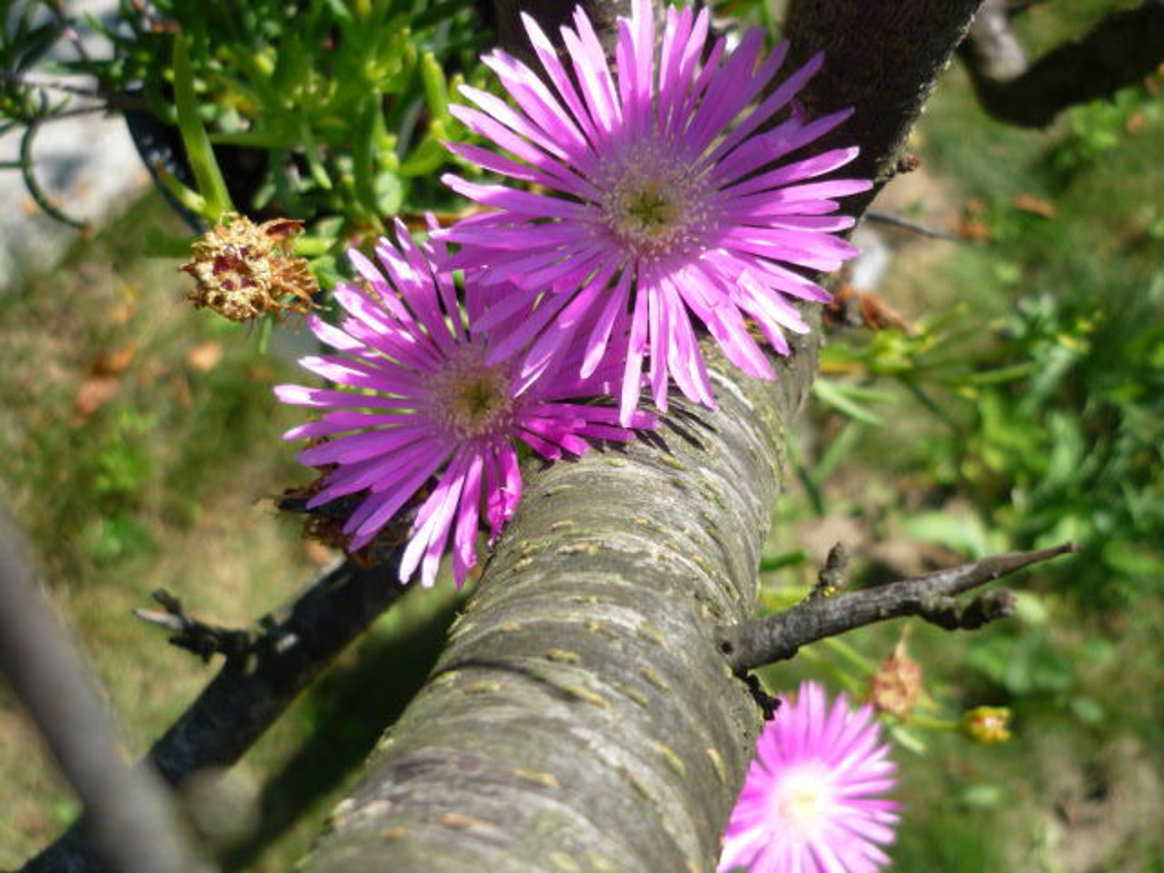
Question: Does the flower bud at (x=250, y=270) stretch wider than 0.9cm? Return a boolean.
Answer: true

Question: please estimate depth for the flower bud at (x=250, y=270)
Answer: ~22.2cm

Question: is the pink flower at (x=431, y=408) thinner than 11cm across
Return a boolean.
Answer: true

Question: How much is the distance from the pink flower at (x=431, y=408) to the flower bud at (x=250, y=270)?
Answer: ~3.4cm

